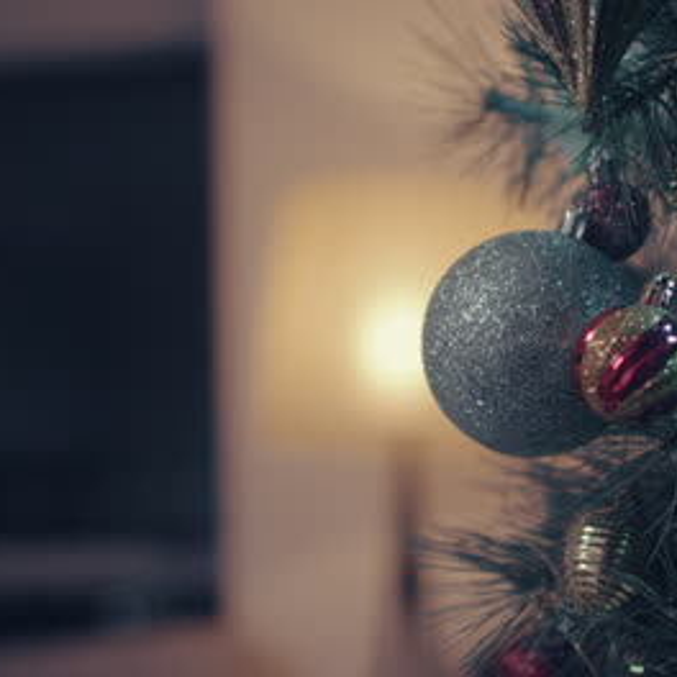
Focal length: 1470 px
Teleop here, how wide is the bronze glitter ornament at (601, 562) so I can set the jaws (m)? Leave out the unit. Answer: 0.028
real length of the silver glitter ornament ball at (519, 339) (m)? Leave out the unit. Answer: 0.082
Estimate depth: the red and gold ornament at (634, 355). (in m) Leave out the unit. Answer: 0.504
